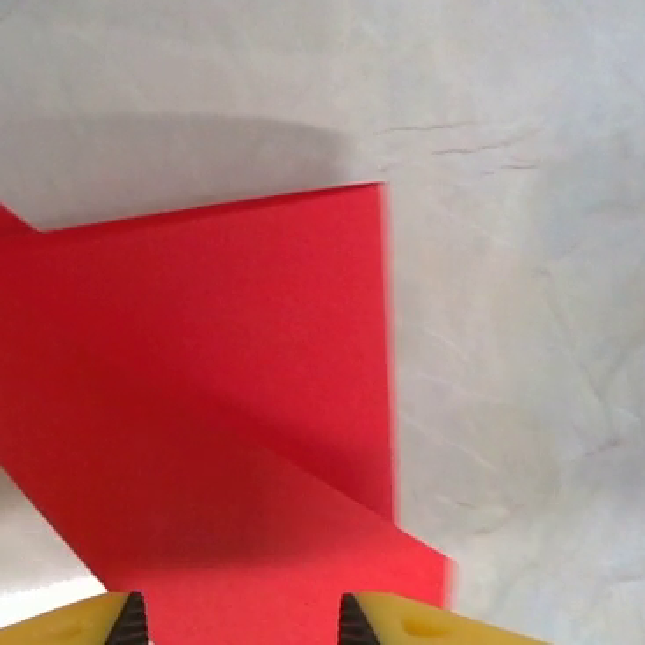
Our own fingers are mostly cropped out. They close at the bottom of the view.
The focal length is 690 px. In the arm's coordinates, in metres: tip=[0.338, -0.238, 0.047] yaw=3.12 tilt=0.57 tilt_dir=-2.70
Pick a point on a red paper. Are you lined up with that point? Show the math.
Red paper: at (169, 376)
Where the gripper would land: (165, 550)
Gap right in the picture ≈ 0.003 m
Gap up in the picture ≈ 0.029 m
Picture right, in the arm's axes = (cos(yaw), sin(yaw)) = (cos(3.12), sin(3.12)) = (-1.000, 0.022)
Picture up, in the arm's axes = (-sin(yaw), cos(yaw)) = (-0.022, -1.000)
Move = gap right × picture right + gap up × picture up = 0.003 × (-1.000, 0.022) + 0.029 × (-0.022, -1.000) = (-0.004, -0.029) m
Goal = tip + move = (0.338, -0.238) + (-0.004, -0.029) = (0.334, -0.267) m
Length of the move = √((-0.004)² + (-0.029)²) = 0.029 m
Lined up (within 0.02 m)? 0.029 ≥ 0.02, so no
